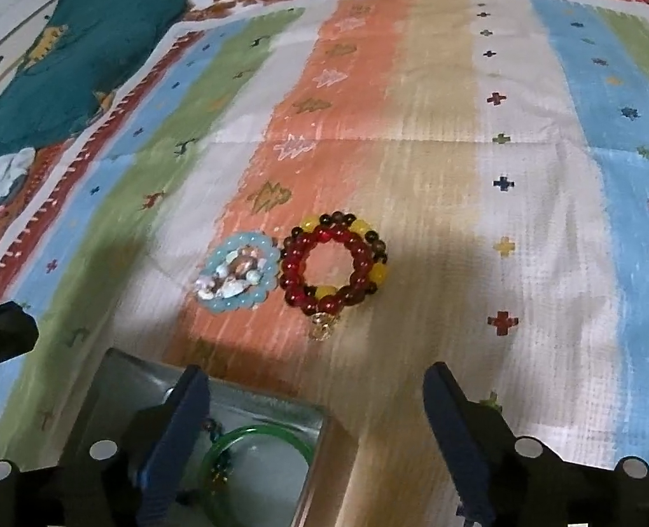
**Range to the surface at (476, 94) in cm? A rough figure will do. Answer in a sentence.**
The z-distance from the camera to the surface at (476, 94) is 34 centimetres.

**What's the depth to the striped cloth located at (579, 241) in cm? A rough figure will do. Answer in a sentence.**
The estimated depth of the striped cloth located at (579, 241) from the camera is 23 centimetres.

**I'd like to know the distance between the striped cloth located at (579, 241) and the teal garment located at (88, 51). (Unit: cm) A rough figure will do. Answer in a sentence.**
The straight-line distance between the striped cloth located at (579, 241) and the teal garment located at (88, 51) is 86 centimetres.

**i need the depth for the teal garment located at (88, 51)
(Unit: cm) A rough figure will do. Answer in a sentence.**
The range from the camera to the teal garment located at (88, 51) is 60 centimetres.

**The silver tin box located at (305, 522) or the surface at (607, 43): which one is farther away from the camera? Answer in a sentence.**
Measured from the camera, the farther of the silver tin box located at (305, 522) and the surface at (607, 43) is the surface at (607, 43).

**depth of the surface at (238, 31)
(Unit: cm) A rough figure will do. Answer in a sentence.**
The photo places the surface at (238, 31) at a depth of 60 centimetres.

